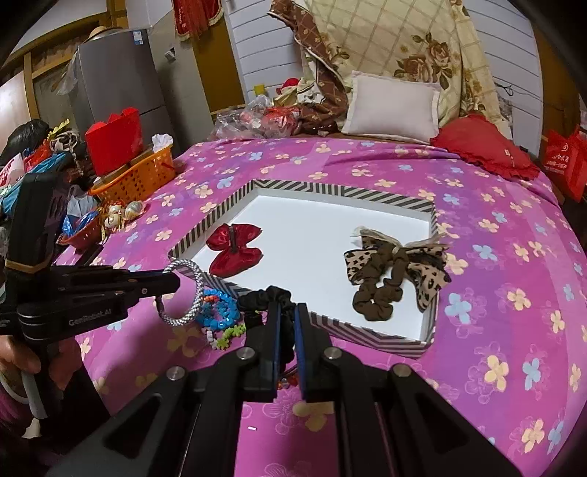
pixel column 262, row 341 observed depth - 84 mm.
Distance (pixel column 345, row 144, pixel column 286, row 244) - 437 mm.
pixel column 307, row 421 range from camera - 145 mm.
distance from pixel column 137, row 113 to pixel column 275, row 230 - 640 mm.
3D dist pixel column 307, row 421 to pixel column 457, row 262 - 256 mm.
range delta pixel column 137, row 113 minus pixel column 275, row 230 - 170 mm.
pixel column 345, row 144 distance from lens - 579 mm.
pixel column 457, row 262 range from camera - 228 mm.
